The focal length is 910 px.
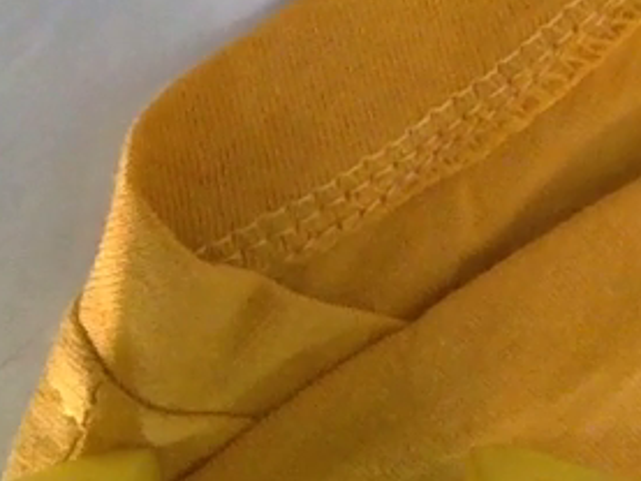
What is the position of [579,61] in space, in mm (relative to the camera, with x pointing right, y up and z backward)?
(26, 18, -89)

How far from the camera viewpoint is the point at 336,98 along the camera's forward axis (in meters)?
0.08

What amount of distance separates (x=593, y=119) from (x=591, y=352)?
0.079 ft

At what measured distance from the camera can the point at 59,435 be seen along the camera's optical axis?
0.09 metres

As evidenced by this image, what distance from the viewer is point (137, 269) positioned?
0.265 feet

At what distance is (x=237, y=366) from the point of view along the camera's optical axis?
0.284 ft

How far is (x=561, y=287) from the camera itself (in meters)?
0.09

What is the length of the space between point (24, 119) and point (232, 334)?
27 millimetres

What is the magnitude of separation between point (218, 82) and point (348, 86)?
12 mm

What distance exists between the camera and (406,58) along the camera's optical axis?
0.277ft

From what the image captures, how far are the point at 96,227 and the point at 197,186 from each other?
1.1 cm

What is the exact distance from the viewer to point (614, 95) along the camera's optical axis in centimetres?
9.3

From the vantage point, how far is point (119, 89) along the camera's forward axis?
8.2 cm

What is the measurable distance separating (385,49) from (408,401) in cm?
3.4

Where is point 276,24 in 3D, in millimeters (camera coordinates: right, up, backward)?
(-4, 20, -82)

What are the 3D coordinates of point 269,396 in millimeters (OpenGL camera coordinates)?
(-5, -15, -90)

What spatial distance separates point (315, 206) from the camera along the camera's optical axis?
3.33 inches
